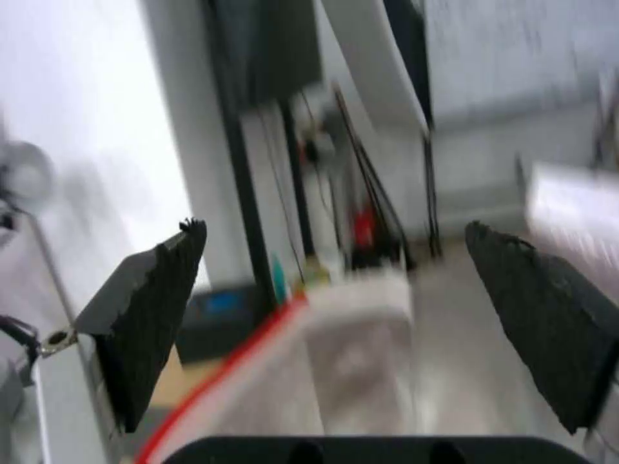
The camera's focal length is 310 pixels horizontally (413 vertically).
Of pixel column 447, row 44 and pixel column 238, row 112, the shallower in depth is pixel column 238, row 112.
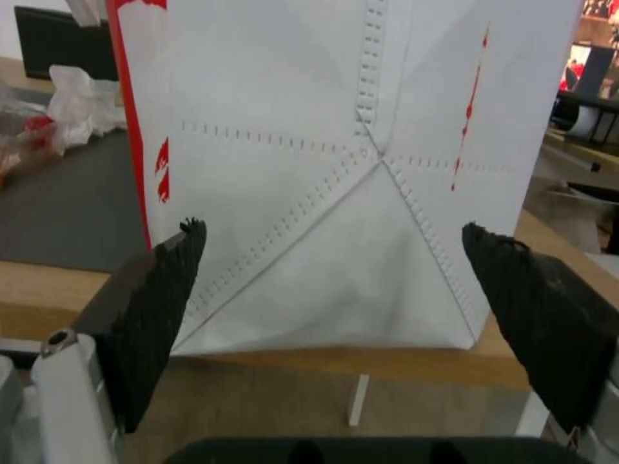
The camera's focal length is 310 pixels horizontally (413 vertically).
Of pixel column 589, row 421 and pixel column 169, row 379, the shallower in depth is pixel column 589, row 421.
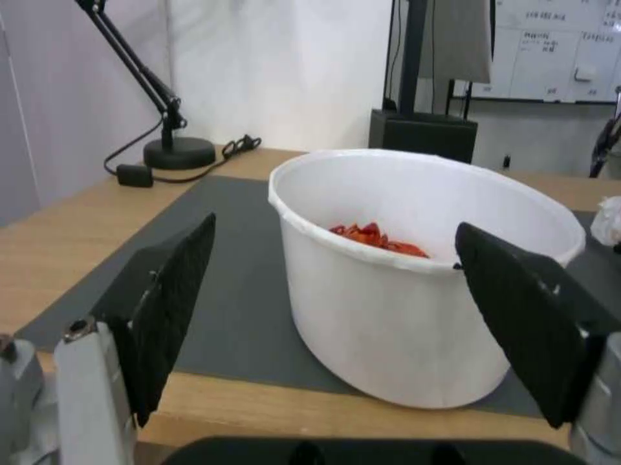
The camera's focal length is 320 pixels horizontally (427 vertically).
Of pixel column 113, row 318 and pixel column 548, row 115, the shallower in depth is pixel column 113, row 318.
